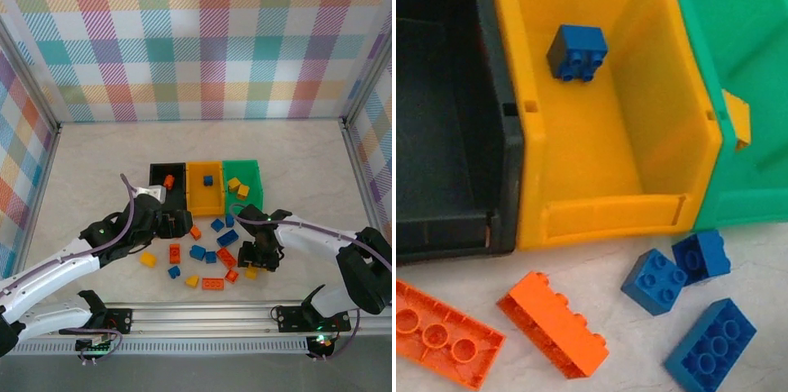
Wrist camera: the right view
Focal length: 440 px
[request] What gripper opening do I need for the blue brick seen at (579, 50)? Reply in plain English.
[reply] About 4.1 cm, judging by the image.
